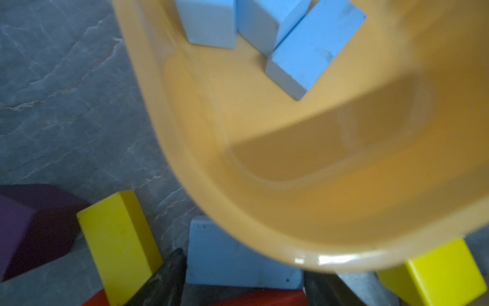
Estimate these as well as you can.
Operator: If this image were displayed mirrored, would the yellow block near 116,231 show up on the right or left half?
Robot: right
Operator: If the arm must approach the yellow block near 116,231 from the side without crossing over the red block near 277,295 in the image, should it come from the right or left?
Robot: left
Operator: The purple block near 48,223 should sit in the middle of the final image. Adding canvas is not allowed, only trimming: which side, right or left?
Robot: right
